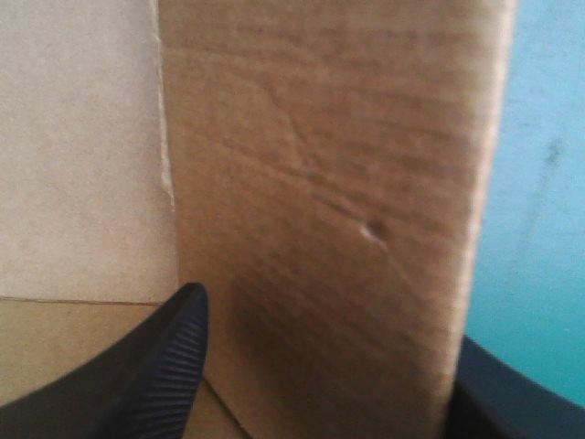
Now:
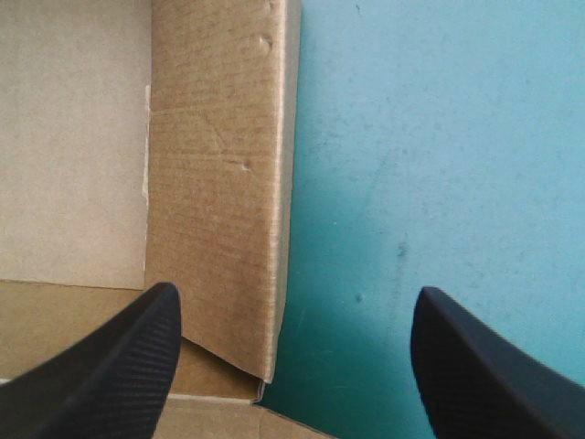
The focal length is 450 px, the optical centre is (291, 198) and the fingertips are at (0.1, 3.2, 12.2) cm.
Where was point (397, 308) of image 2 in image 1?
[530, 235]
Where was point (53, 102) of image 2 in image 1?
out of view
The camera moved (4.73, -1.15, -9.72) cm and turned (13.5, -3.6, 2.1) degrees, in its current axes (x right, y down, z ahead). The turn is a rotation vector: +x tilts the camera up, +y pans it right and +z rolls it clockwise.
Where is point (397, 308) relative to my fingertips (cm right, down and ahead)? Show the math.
Same point in image 1: (530, 235)
Lens distortion: small
With the camera's turn undone = (530, 235) rotated by (-13.5, 3.6, -2.1) degrees = (584, 339)
Shift in x = 584 - 397 = 187 px
Pixels from centre = 584 - 291 = 293 px
Depth = (focal length * move right - pixels from centre * move ahead) / shift = (450 * 4.73 - 293 * (-9.72)) / 187 = (2128.5 - (-2847.96)) / 187 = 4976.46 / 187 = 26.6 cm
Right of the camera = (x - centre x) * depth / focal length = (397 - 291) * 26.6 / 450 = 6.3 cm
Down from the camera = (y - centre y) * depth / focal length = (308 - 198) * 26.6 / 450 = 6.5 cm
From the fingertips = (right, down, depth) - fingertips = (6.3, 6.5, 26.6) - (0.1, 3.2, 12.2) = (6.2, 3.3, 14.4) cm
Between the fingers? no
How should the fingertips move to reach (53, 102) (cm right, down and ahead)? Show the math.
Same point in image 1: out of view, so can't triangulate
Depth by eye ~ 27.1 cm
Right of the camera ~ -14.1 cm
Down from the camera ~ -5.7 cm
From the fingertips = (right, down, depth) - fingertips = (-14.1, -5.7, 27.1) - (0.1, 3.2, 12.2) = (-14.2, -8.9, 14.9) cm
Between the fingers? no
